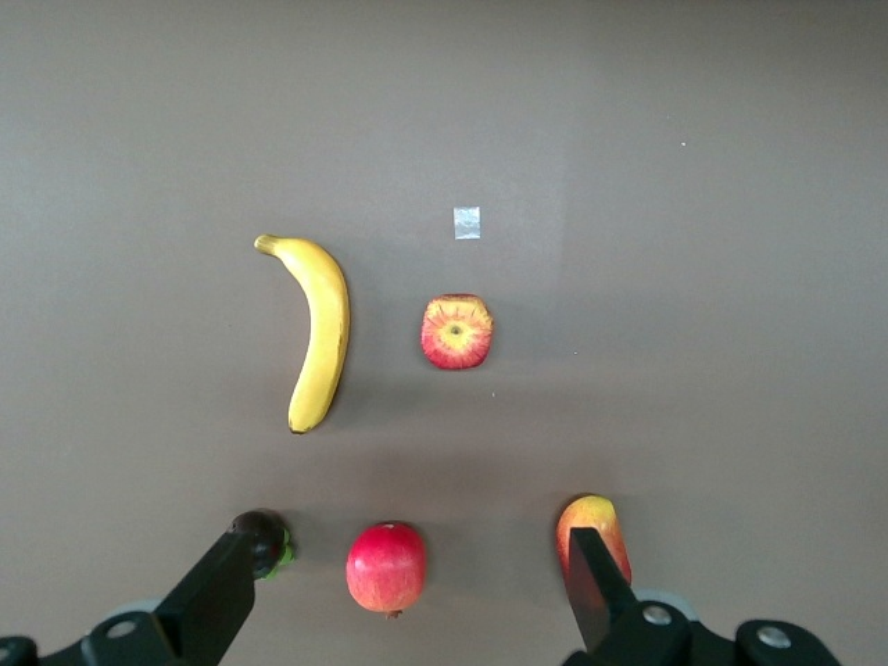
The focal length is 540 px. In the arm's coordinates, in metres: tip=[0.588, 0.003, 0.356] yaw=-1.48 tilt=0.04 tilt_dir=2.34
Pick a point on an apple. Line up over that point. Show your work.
Apple: at (457, 333)
Where the gripper would land: (446, 371)
Error right in the picture ≈ 0.009 m
Error up in the picture ≈ 0.033 m
Picture right, in the arm's axes = (cos(yaw), sin(yaw)) = (cos(-1.48), sin(-1.48)) = (0.091, -0.996)
Picture up, in the arm's axes = (-sin(yaw), cos(yaw)) = (0.996, 0.091)
Move = error right * picture right + error up * picture up = 0.009 * (0.091, -0.996) + 0.033 * (0.996, 0.091) = (0.034, -0.006) m
Goal = tip + move = (0.588, 0.003) + (0.034, -0.006) = (0.622, -0.003) m
Length of the move = sqrt(0.034^2 + (-0.006)^2) = 0.035 m
Lined up before moving (within 0.02 m)? 0.035 >= 0.02, so no
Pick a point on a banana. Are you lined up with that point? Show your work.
Banana: at (321, 333)
Where the gripper would land: (446, 371)
Error right in the picture ≈ -0.114 m
Error up in the picture ≈ 0.034 m
Picture right, in the arm's axes = (cos(yaw), sin(yaw)) = (cos(-1.48), sin(-1.48)) = (0.091, -0.996)
Picture up, in the arm's axes = (-sin(yaw), cos(yaw)) = (0.996, 0.091)
Move = error right * picture right + error up * picture up = -0.114 * (0.091, -0.996) + 0.034 * (0.996, 0.091) = (0.023, 0.117) m
Goal = tip + move = (0.588, 0.003) + (0.023, 0.117) = (0.611, 0.120) m
Length of the move = sqrt(0.023^2 + 0.117^2) = 0.119 m
Lined up (within 0.02 m)? 0.119 >= 0.02, so no
